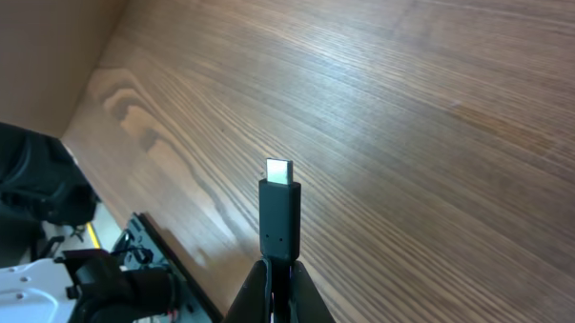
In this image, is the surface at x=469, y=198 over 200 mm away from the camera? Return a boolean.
true
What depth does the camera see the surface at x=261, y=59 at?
455 mm
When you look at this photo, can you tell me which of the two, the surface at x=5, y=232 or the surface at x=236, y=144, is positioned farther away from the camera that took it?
the surface at x=5, y=232
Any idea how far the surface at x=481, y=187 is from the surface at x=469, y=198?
14 mm
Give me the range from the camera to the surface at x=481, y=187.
287 mm
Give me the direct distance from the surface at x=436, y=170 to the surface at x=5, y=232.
2691 mm
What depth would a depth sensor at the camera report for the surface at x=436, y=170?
309 mm
